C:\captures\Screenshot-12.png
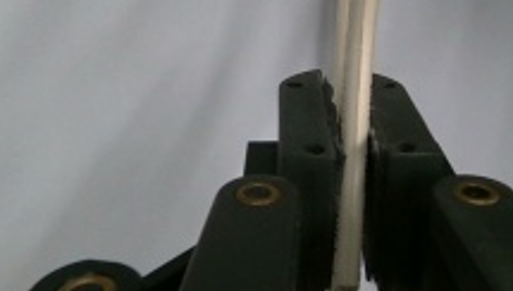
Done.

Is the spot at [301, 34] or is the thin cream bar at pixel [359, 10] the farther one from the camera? The spot at [301, 34].
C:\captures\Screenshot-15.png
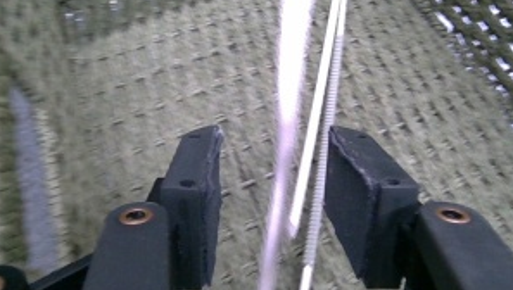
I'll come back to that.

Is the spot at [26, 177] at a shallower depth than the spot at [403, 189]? No.
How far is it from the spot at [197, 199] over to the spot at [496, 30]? Approx. 23.2 cm.
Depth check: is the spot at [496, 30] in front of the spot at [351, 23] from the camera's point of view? Yes.
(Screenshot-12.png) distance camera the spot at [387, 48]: Approx. 19.5 cm.
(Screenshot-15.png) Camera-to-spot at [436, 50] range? Approx. 26.0 cm.
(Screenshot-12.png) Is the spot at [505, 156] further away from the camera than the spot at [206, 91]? Yes.
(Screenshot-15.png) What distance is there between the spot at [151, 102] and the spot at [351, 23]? Approx. 15.2 cm.
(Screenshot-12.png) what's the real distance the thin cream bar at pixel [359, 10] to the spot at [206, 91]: Approx. 8.2 cm.
